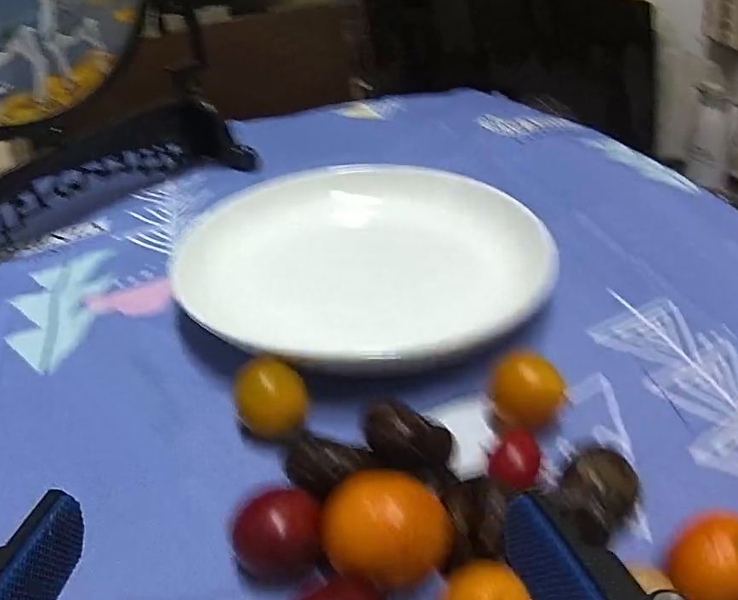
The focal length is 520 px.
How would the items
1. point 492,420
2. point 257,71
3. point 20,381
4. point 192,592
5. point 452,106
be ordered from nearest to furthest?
point 192,592 < point 492,420 < point 20,381 < point 452,106 < point 257,71

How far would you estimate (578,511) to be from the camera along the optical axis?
0.17m

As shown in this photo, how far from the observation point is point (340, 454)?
0.663ft

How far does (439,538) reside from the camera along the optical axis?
16.8 centimetres

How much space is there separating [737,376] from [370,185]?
32.5 centimetres

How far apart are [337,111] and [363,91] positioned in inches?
23.95

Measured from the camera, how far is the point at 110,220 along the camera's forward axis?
0.50 meters

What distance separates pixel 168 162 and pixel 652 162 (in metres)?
0.56

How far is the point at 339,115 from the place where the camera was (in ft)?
2.39

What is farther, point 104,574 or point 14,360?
point 14,360

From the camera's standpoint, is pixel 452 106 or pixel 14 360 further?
pixel 452 106

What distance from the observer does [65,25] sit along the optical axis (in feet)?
1.35

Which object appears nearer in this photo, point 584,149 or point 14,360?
point 14,360

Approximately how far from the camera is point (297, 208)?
433 mm

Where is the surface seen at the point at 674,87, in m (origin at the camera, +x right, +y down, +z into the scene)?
(0.989, -0.686, 1.359)

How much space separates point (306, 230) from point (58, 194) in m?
0.28

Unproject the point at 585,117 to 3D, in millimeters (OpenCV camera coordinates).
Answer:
(655, -546, 1403)

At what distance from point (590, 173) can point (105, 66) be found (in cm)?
51.5

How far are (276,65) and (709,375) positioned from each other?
1.19m

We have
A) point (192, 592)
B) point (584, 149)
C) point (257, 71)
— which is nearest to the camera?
point (192, 592)

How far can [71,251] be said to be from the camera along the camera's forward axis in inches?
17.40

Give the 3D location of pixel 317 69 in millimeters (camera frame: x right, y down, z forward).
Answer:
(-113, -584, 1228)

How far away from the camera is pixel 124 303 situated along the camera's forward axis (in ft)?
1.17
